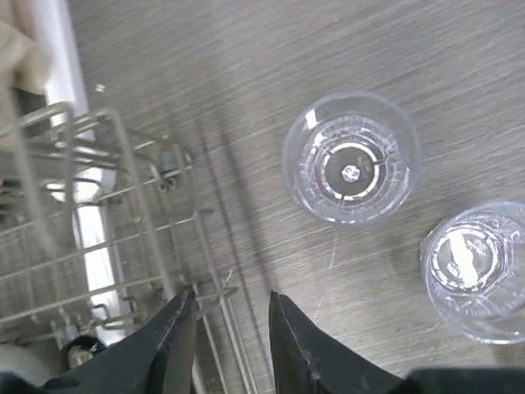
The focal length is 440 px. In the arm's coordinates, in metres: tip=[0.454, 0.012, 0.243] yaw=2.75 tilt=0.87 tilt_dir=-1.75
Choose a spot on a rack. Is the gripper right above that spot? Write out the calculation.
Rack: pixel (91, 211)
Where the gripper would land: (302, 263)
Gap right in the picture ≈ -0.185 m
Gap up in the picture ≈ 0.046 m
Picture right, in the arm's axes = (cos(yaw), sin(yaw)) = (cos(2.75), sin(2.75)) = (-0.924, 0.382)
Picture up, in the arm's axes = (-sin(yaw), cos(yaw)) = (-0.382, -0.924)
Move = gap right × picture right + gap up × picture up = -0.185 × (-0.924, 0.382) + 0.046 × (-0.382, -0.924) = (0.153, -0.113) m
New position = tip + move = (0.454, 0.012) + (0.153, -0.113) = (0.607, -0.101) m
Length of the move = √(0.153² + (-0.113)²) = 0.190 m
Lined up (within 0.02 m)? 0.190 ≥ 0.02, so no
